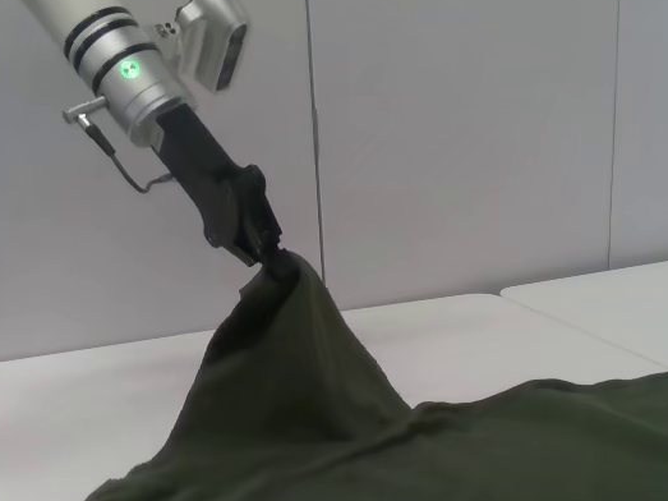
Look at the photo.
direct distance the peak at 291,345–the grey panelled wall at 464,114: 0.426 metres
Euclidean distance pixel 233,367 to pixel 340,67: 0.385 metres
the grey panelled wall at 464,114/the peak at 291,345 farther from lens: the grey panelled wall
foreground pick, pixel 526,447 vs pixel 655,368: pixel 526,447
